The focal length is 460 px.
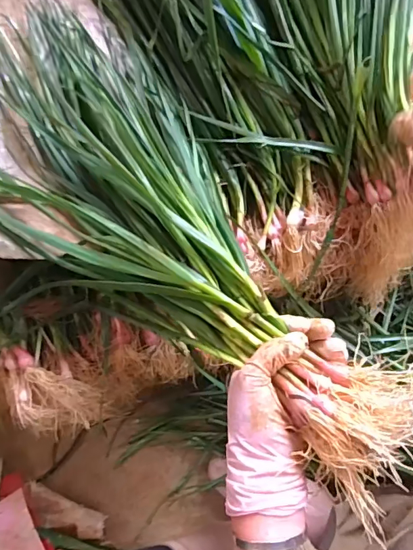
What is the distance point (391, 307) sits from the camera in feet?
2.110

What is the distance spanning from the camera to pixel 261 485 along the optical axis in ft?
1.147

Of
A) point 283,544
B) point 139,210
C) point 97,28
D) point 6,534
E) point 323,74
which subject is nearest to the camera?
point 283,544

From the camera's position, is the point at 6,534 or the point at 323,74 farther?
the point at 6,534

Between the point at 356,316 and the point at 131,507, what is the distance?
0.478 metres

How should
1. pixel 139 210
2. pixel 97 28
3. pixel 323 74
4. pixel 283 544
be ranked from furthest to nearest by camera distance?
pixel 97 28 → pixel 323 74 → pixel 139 210 → pixel 283 544

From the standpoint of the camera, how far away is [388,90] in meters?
0.504

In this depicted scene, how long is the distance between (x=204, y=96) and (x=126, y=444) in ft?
1.750

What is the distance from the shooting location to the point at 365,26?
0.516 m

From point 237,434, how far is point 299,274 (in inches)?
10.01

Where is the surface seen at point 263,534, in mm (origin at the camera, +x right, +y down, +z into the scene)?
(46, 206, 341)

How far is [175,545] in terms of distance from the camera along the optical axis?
1.431 ft

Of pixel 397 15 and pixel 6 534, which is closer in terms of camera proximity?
pixel 397 15

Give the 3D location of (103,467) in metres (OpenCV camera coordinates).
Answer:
(-0.165, 0.316, 0.729)

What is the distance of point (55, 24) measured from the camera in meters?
0.583

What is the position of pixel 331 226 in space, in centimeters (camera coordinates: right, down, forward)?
(15.2, -5.6, 55.1)

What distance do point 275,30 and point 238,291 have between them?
0.331m

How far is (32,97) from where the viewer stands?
561 mm

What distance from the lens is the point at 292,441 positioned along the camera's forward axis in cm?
36.2

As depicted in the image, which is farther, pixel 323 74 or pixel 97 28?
pixel 97 28

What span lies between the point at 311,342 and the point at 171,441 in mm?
437

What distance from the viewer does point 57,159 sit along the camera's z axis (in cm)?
54.7

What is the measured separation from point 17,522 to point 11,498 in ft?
0.126
